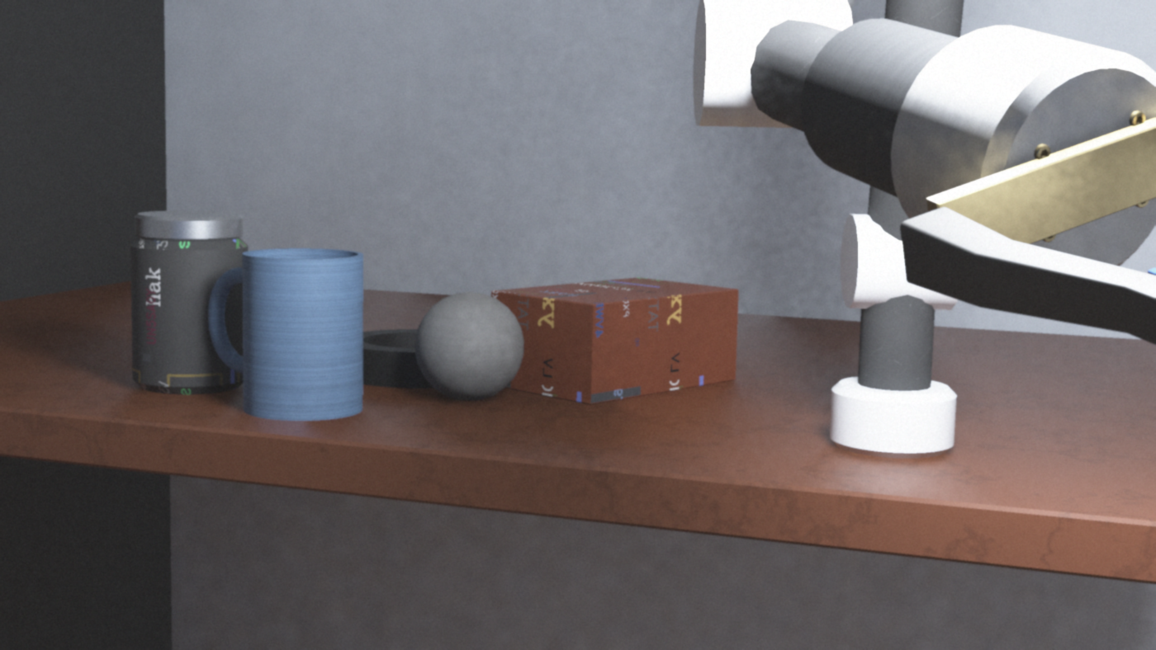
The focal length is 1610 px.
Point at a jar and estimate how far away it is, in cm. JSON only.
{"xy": [181, 299], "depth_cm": 99.9}
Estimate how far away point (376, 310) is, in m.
1.44
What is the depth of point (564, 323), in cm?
101.8
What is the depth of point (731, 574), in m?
1.54
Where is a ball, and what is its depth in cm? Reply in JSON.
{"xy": [469, 346], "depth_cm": 97.7}
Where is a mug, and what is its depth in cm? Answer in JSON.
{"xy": [296, 332], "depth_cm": 93.2}
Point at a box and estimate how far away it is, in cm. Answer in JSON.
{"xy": [623, 337], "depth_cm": 102.3}
